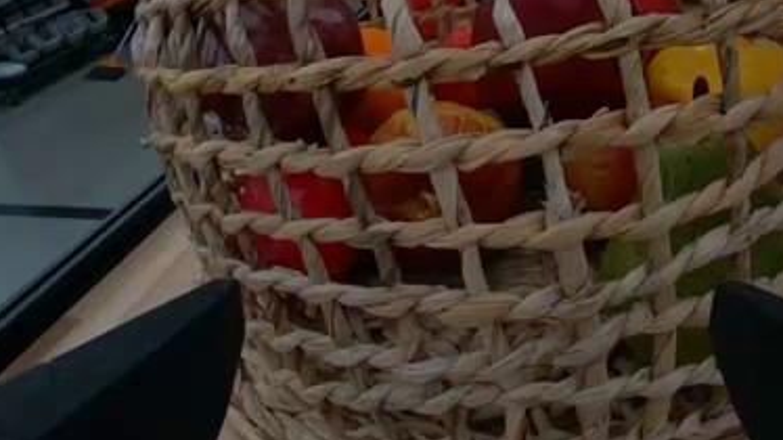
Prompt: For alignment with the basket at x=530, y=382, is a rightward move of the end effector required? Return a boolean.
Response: true

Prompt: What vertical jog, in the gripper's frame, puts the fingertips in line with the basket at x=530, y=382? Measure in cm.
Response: 6.4 centimeters down

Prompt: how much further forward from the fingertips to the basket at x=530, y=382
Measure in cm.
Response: 7.4 centimeters

